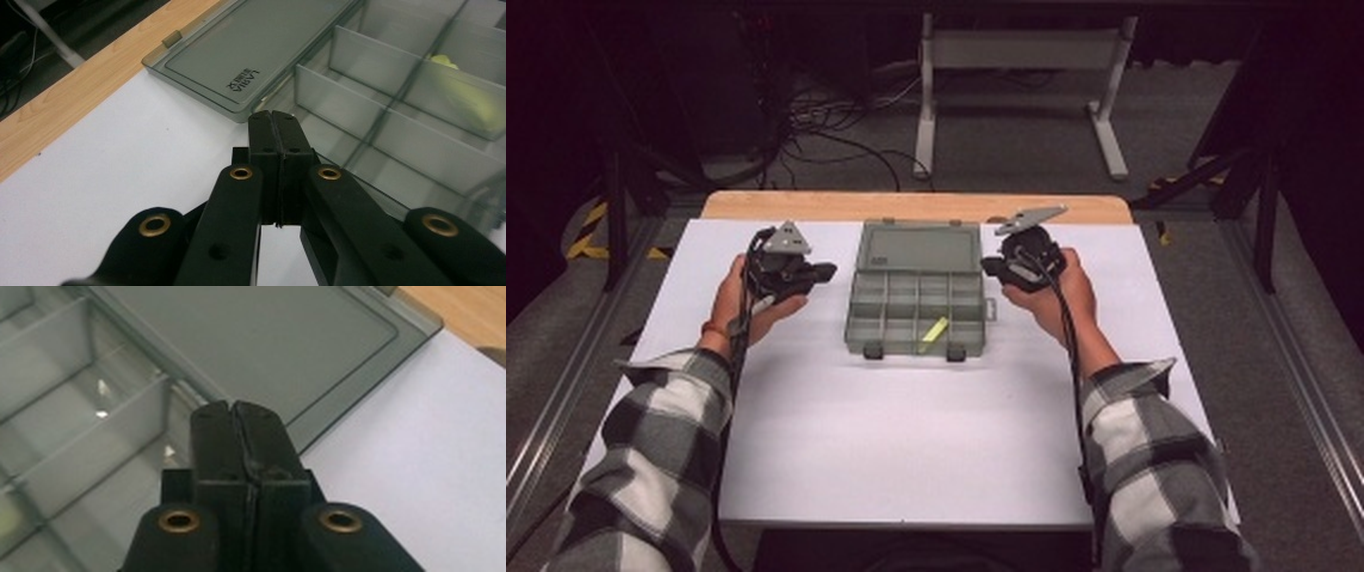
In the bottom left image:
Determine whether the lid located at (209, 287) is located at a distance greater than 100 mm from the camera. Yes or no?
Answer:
yes
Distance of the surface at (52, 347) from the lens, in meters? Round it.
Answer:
That's 0.18 m.
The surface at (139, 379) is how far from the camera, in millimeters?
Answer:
Around 215 mm.
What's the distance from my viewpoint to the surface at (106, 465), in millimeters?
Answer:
I'd estimate 182 mm.
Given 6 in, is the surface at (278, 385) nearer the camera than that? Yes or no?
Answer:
no
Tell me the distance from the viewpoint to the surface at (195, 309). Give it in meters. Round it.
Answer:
I'd say 0.24 m.
